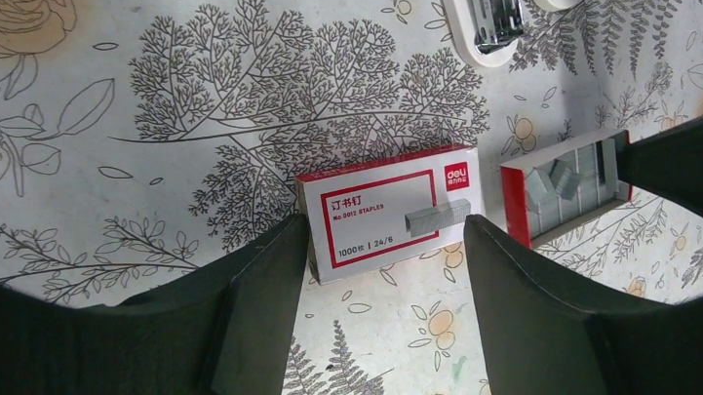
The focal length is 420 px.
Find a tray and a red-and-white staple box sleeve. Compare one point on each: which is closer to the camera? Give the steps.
Tray: pixel (564, 185), depth ~ 18.4 cm
Red-and-white staple box sleeve: pixel (388, 215), depth ~ 15.0 cm
Depths: 15.0 < 18.4
Answer: red-and-white staple box sleeve
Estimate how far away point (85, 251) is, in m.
0.12
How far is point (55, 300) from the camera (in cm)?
12.4
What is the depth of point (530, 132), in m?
0.19
